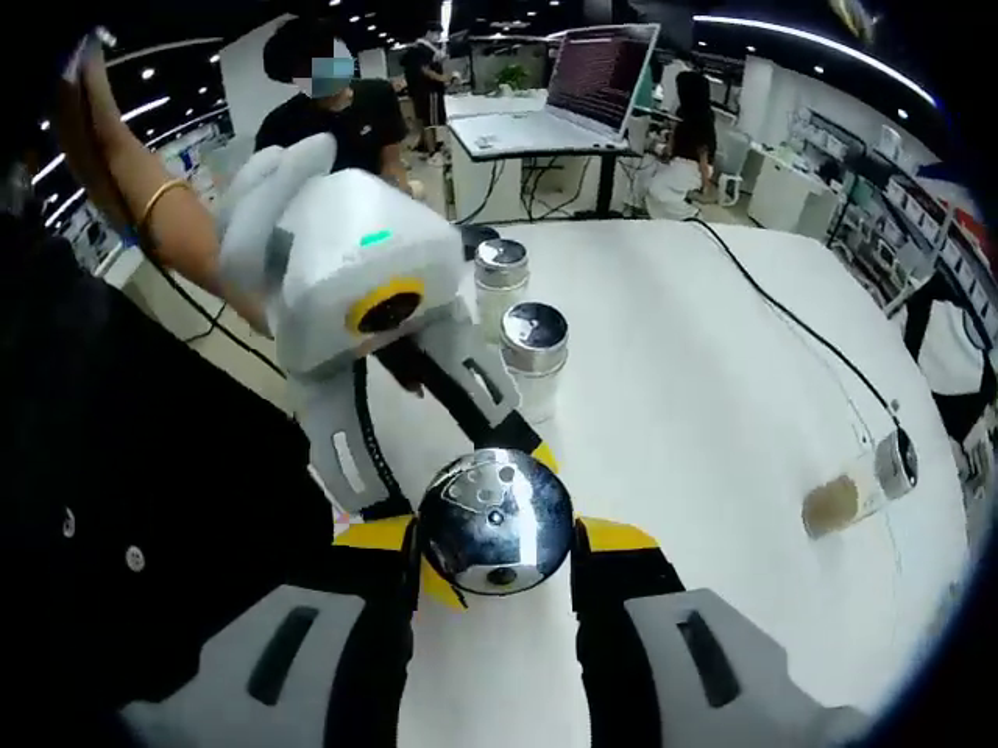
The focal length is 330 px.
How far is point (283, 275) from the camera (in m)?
0.084
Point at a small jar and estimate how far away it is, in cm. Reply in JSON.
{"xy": [501, 257], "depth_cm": 25.0}
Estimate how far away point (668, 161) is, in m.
1.390
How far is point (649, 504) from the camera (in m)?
0.210
